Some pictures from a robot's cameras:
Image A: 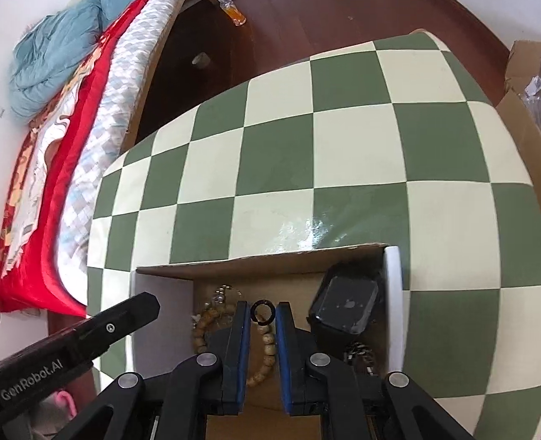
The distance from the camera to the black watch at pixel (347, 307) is 12 cm.
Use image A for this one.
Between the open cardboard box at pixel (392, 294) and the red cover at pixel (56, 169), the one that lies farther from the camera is the red cover.
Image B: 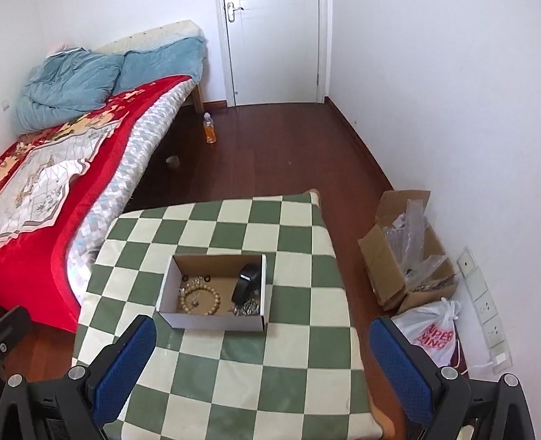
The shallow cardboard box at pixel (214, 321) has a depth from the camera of 38 cm.
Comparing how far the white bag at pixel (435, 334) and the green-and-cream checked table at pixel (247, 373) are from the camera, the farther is the white bag.
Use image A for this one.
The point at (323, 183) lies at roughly 20 cm from the camera.
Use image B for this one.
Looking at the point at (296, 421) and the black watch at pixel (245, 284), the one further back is the black watch at pixel (245, 284).
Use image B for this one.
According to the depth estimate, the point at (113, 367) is 6 cm from the camera.
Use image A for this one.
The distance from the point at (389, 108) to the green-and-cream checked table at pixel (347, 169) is 7 cm.
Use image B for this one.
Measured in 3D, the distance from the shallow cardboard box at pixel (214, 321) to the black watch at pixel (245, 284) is 8 cm.
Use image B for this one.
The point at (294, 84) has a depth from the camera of 214 cm.
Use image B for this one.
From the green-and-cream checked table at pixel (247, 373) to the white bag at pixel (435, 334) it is 57 cm.
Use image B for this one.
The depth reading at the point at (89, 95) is 133 cm.
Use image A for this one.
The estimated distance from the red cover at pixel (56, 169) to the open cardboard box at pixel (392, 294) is 65 cm.
